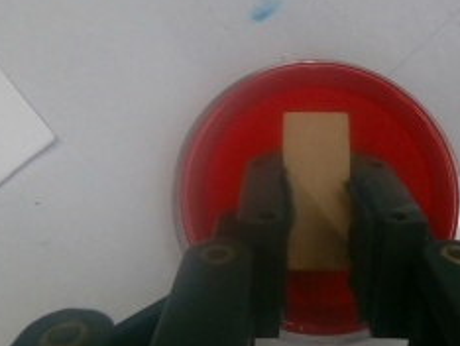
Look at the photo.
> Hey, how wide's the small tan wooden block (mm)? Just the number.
11
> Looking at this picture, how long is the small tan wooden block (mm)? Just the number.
34
